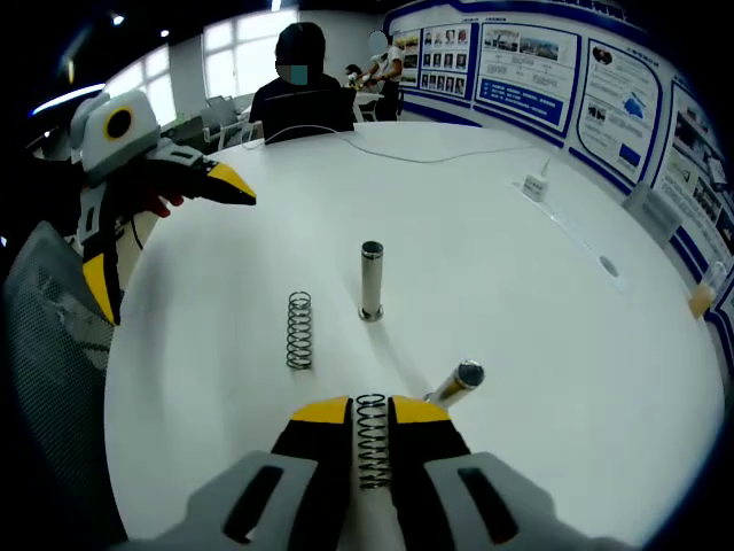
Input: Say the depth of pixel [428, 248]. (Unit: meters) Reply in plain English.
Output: The camera sees pixel [428, 248] at a depth of 0.214 meters.
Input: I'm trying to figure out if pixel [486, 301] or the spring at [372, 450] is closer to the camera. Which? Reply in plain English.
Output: From the camera's viewpoint, the closer of pixel [486, 301] and the spring at [372, 450] is the spring at [372, 450].
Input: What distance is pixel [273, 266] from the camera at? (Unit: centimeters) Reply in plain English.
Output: The z-distance from the camera to pixel [273, 266] is 19.5 centimeters.
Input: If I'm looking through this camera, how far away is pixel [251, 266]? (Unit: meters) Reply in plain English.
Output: Pixel [251, 266] lies at roughly 0.194 meters from the camera.
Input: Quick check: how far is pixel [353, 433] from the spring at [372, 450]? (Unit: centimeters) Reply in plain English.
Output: The distance of pixel [353, 433] from the spring at [372, 450] is about 1.4 centimeters.
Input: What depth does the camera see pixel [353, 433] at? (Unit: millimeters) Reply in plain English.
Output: Looking through the camera, pixel [353, 433] is about 112 millimeters away.
